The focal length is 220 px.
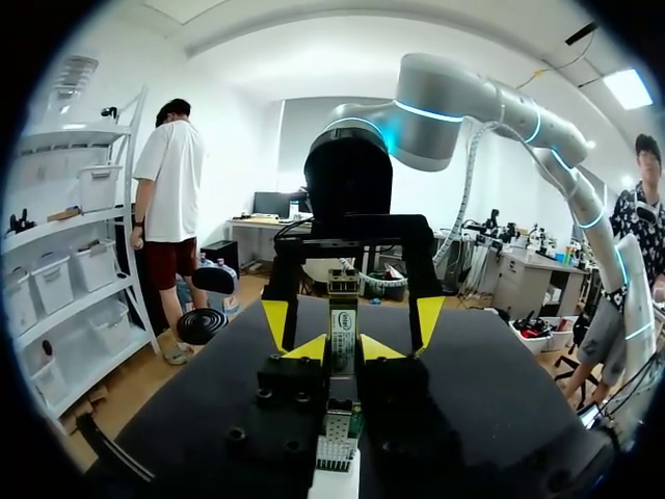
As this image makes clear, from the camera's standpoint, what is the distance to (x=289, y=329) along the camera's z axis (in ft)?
0.463

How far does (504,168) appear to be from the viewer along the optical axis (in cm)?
229.5

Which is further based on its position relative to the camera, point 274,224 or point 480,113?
point 274,224

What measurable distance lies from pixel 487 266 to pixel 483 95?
2.583 m

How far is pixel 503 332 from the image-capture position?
415 millimetres

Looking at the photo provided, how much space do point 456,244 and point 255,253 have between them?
287.7cm

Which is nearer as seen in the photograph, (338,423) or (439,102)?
(338,423)

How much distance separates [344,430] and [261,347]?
299 mm

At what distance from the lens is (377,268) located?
256.6 cm

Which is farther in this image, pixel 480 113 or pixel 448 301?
pixel 448 301

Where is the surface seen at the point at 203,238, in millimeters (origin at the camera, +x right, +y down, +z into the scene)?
(-1583, -179, 2123)

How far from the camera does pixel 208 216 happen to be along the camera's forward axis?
7.105 feet

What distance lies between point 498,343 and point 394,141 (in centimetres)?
47.1

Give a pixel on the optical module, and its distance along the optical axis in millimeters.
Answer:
(342,331), 111 millimeters

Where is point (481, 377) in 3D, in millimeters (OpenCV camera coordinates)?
(248, 220, 285)

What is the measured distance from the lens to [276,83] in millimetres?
2156

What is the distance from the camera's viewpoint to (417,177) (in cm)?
267.8

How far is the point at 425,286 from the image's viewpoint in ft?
0.472
